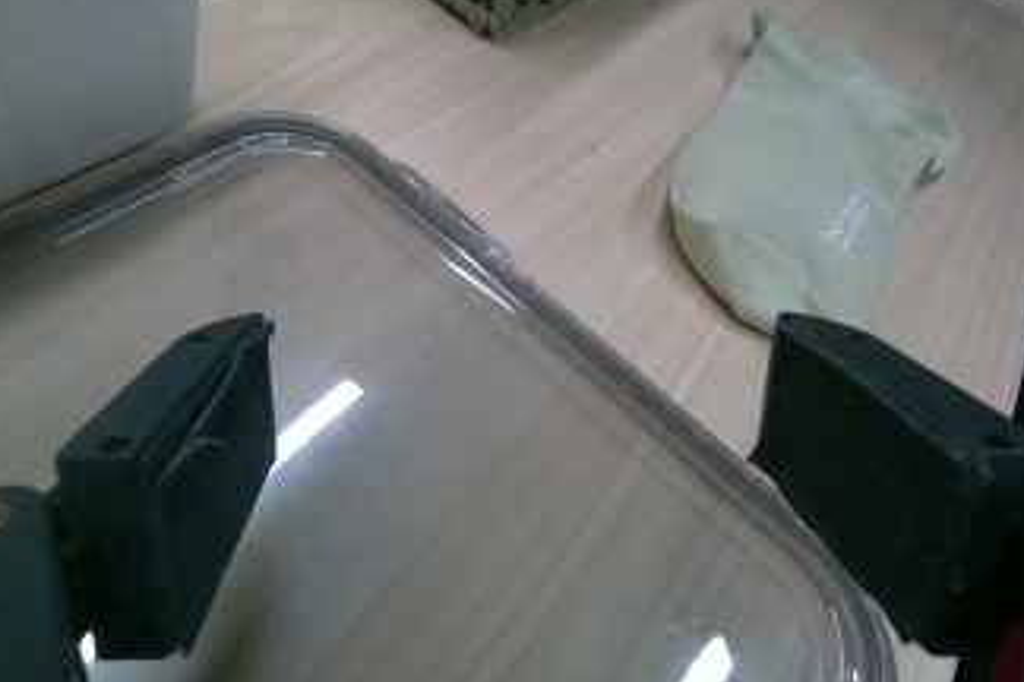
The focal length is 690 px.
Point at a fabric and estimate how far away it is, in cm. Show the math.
Pixel: (816, 143)
Edges: (697, 134), (889, 230)
Apparent size = sqrt((889 - 697)^2 + (230 - 134)^2) = 215 px
Real size ≈ 7.7 cm
Depth = focal length * real size / apparent size = 690 * 7.7 / 215 = 24.7 cm
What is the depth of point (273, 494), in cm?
13.3
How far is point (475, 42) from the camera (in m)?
0.23
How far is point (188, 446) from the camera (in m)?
0.07
